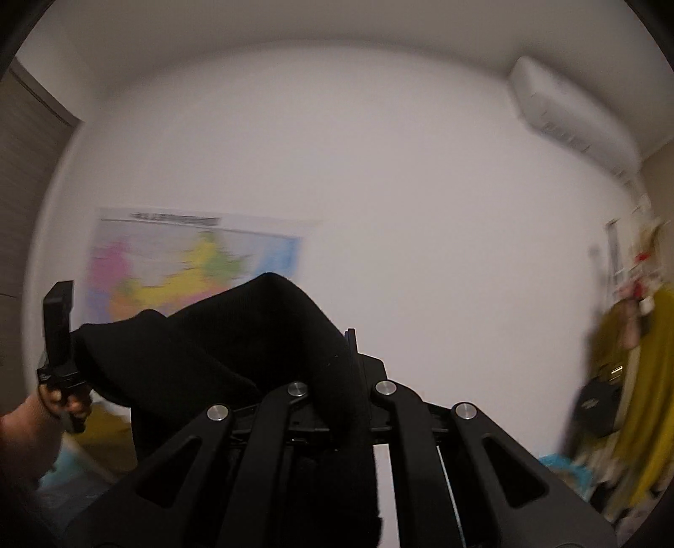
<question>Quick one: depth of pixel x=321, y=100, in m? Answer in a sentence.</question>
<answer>The photo places pixel x=321, y=100 at a depth of 0.806 m.</answer>
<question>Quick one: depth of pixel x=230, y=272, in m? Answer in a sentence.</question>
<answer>The photo places pixel x=230, y=272 at a depth of 0.678 m.</answer>
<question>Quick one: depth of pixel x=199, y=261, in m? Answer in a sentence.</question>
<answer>The photo places pixel x=199, y=261 at a depth of 0.689 m.</answer>
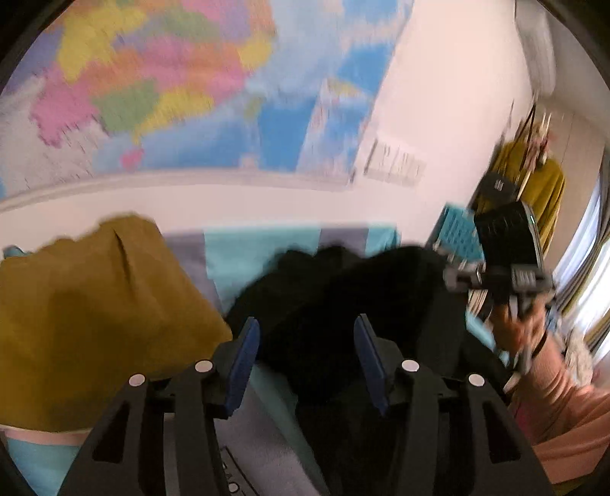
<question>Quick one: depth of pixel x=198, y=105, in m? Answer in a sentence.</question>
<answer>The photo places pixel x=198, y=105 at a depth of 0.248 m.</answer>
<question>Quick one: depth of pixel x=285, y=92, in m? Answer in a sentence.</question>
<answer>The photo places pixel x=285, y=92 at a depth of 0.303 m.</answer>
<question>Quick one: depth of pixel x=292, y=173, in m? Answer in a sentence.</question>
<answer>The photo places pixel x=292, y=173 at a depth of 0.417 m.</answer>
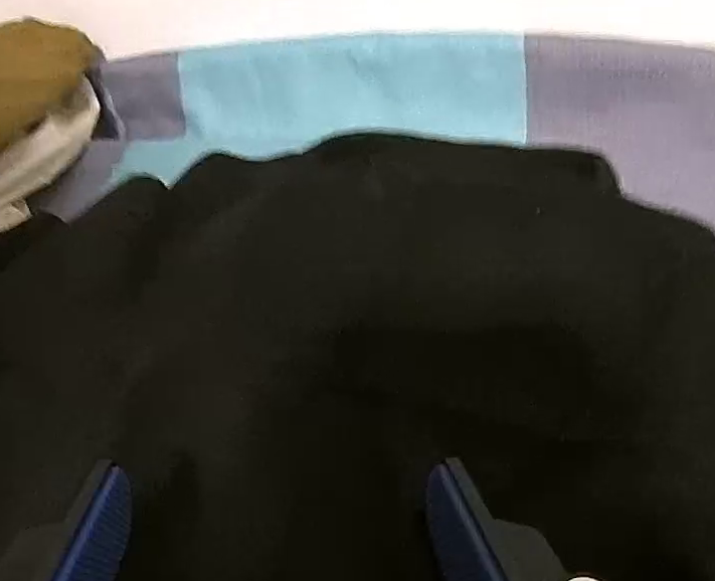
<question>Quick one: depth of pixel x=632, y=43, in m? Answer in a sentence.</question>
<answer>The photo places pixel x=632, y=43 at a depth of 0.336 m.</answer>
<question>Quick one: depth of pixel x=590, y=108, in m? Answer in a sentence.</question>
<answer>The photo places pixel x=590, y=108 at a depth of 0.360 m.</answer>
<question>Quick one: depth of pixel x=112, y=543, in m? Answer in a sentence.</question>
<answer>The photo places pixel x=112, y=543 at a depth of 0.098 m.</answer>
